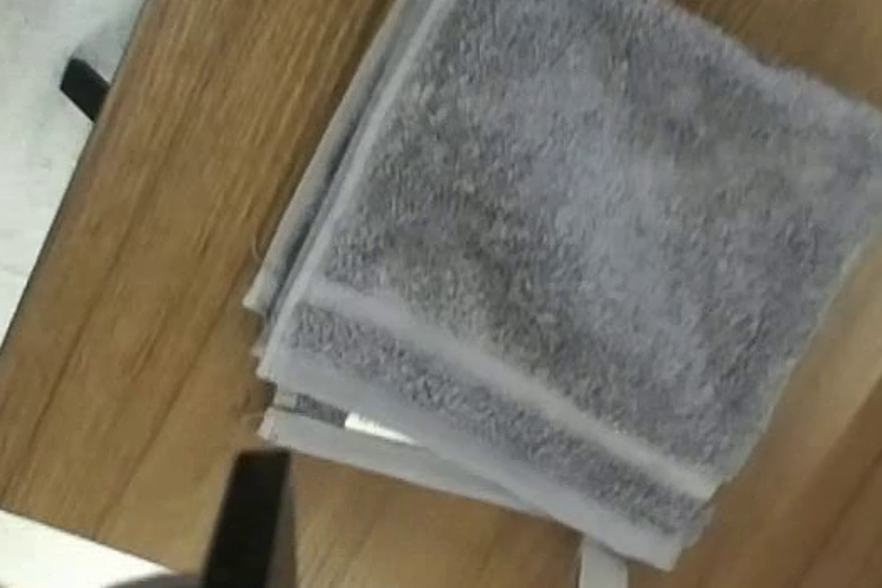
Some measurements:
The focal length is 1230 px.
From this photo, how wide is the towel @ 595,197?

Maybe 17.1 cm.

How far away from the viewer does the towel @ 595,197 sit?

The depth is 38.4 cm.

